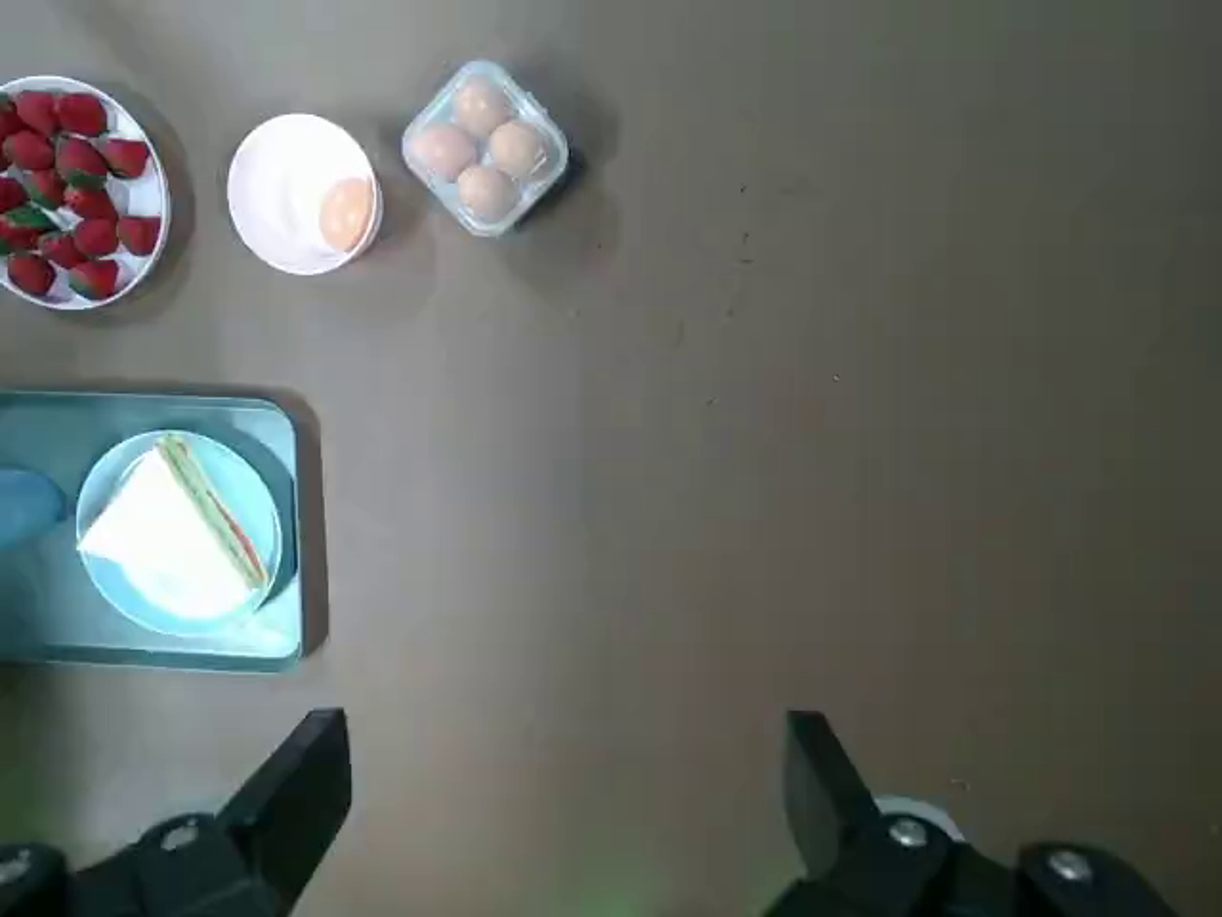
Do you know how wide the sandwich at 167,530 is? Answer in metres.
0.14

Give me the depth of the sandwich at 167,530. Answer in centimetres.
60

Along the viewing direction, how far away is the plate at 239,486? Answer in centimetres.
64

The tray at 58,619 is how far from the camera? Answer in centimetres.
68

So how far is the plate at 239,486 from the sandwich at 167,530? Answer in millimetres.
65

